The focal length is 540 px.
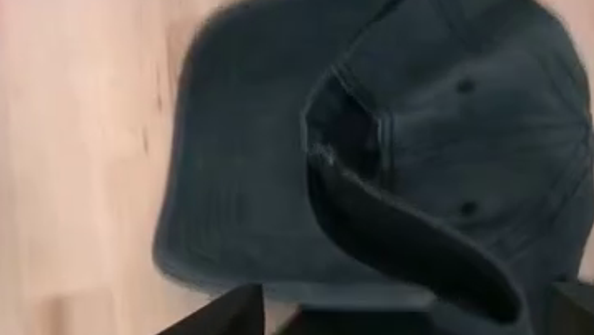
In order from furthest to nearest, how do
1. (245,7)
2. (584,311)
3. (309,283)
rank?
1. (245,7)
2. (309,283)
3. (584,311)

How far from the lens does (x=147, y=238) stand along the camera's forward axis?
0.916 feet

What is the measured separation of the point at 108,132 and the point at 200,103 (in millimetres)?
57

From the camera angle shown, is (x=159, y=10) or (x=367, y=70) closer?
(x=367, y=70)

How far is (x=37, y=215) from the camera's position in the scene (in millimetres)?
291

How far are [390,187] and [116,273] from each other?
14.3cm

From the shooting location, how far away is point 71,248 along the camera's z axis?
283mm

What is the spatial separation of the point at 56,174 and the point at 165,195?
65 mm

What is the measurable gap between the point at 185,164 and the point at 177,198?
2.0 cm

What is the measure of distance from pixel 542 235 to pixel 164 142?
0.648 feet

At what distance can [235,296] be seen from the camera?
9.8 centimetres

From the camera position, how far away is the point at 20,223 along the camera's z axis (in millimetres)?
291

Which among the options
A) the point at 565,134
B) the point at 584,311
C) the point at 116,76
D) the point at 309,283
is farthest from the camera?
the point at 116,76

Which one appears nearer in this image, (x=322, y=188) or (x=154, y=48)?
(x=322, y=188)

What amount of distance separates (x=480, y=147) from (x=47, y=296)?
227 millimetres

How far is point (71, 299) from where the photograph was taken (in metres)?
0.274

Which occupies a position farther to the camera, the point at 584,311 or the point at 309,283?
the point at 309,283

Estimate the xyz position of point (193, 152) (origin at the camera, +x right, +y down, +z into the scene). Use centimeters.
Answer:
(-5.1, -0.7, 28.0)

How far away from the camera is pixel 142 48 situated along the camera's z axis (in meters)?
0.316

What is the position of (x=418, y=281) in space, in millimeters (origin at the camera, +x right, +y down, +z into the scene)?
(47, 44, 199)

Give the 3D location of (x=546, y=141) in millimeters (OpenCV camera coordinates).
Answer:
(117, -13, 241)

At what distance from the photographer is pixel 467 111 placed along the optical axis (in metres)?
0.247

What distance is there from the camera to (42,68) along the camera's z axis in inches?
12.61
